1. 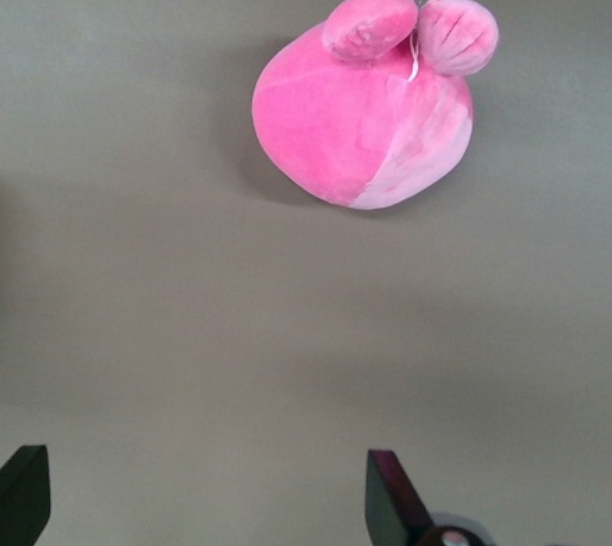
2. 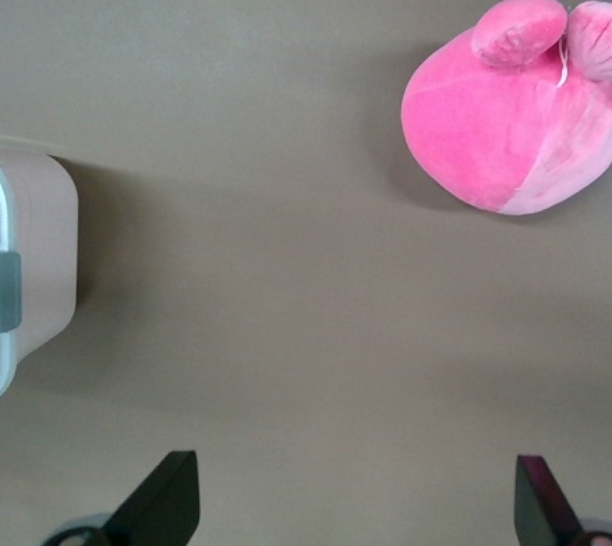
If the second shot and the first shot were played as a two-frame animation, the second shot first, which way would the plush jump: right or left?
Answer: left
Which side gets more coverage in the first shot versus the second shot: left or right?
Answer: right
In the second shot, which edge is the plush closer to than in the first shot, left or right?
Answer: right
